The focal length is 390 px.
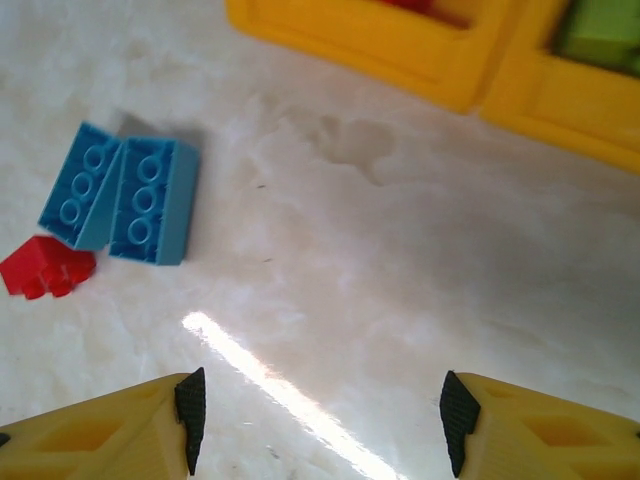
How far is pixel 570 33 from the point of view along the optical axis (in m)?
0.140

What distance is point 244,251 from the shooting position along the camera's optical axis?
0.676 ft

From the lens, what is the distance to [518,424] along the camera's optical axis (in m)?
0.066

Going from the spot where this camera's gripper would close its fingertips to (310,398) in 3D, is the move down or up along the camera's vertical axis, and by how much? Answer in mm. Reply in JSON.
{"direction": "down", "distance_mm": 40}

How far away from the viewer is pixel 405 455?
0.178 metres

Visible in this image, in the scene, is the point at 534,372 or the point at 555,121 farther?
the point at 534,372

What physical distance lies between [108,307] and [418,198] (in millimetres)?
184

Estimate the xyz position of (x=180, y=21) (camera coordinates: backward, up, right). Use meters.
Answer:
(-0.226, 0.129, -0.081)

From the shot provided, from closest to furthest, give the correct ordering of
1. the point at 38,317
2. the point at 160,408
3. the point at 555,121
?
the point at 160,408 → the point at 555,121 → the point at 38,317

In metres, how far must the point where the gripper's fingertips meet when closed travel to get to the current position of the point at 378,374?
0.098

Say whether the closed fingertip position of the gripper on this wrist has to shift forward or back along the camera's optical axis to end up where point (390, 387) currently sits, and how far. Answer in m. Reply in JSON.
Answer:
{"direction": "forward", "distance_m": 0.088}

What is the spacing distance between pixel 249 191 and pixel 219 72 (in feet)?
0.231

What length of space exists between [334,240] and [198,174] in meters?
0.086

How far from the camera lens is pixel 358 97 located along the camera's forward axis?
19.4 cm

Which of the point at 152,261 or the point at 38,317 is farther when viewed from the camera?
the point at 38,317

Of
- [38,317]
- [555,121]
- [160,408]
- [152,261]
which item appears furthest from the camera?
[38,317]

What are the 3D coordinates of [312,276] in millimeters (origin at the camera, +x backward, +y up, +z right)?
(-195, -16, -4)

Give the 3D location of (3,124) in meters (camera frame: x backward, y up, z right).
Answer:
(-0.260, 0.080, -0.212)

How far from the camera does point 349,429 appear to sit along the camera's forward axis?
0.609 feet

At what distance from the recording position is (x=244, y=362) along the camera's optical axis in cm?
20.2

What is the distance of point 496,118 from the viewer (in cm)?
14.7

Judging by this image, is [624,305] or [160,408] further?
[624,305]

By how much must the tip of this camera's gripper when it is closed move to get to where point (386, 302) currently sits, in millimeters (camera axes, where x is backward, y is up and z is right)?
(-91, 8, 30)

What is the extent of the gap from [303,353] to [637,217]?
156 millimetres

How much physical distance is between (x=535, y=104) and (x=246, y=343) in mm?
165

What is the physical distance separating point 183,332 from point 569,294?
0.616 feet

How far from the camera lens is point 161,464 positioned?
0.233 ft
